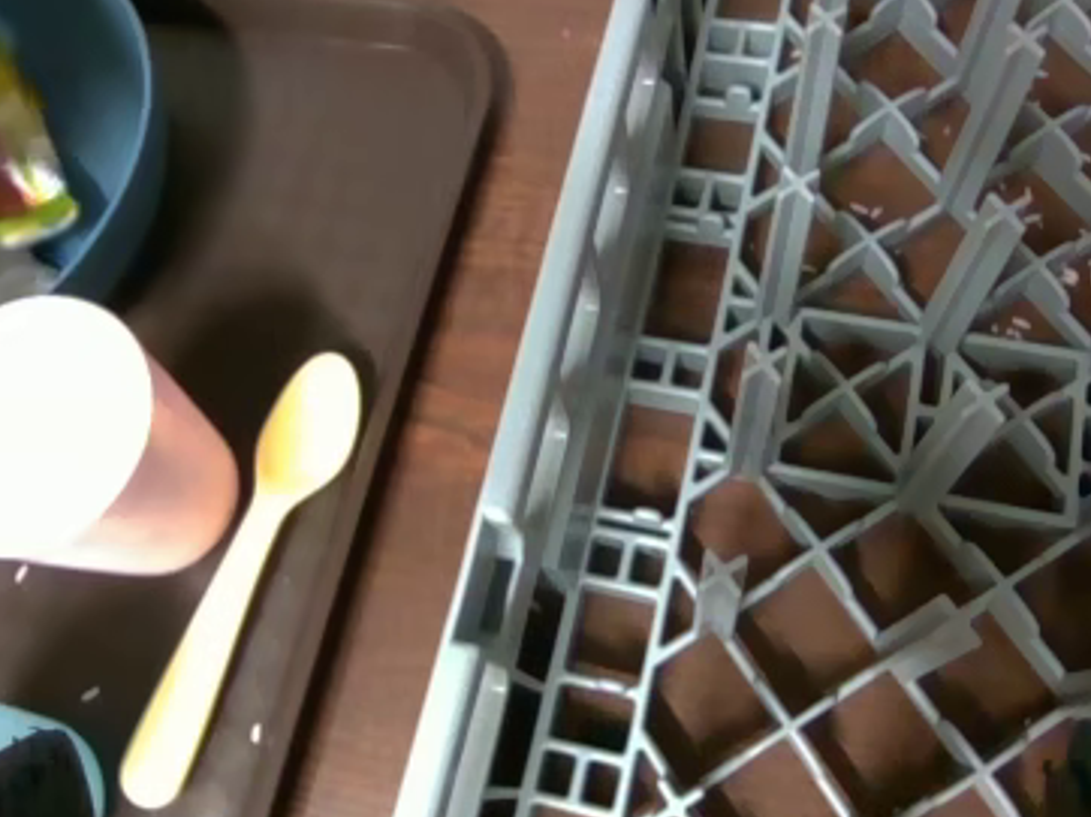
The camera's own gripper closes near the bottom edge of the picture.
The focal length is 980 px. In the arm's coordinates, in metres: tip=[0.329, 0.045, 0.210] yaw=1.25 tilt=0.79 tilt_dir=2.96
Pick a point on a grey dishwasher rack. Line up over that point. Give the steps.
Grey dishwasher rack: at (1044, 369)
Going straight down, the gripper lands at: (650, 815)
Offset right in the image ~ 0.129 m
Offset up in the image ~ 0.135 m
Image right, in the arm's axes = (cos(yaw), sin(yaw)) = (cos(1.25), sin(1.25)) = (0.315, 0.949)
Image up, in the arm's axes = (-sin(yaw), cos(yaw)) = (-0.949, 0.315)
Move = offset right * image right + offset up * image up = 0.129 * (0.315, 0.949) + 0.135 * (-0.949, 0.315) = (-0.087, 0.165) m
Target = tip + move = (0.329, 0.045) + (-0.087, 0.165) = (0.242, 0.210) m
Distance to move = sqrt((-0.087)**2 + 0.165**2) = 0.187 m
Lined up before moving (within 0.02 m)? 0.187 >= 0.02, so no
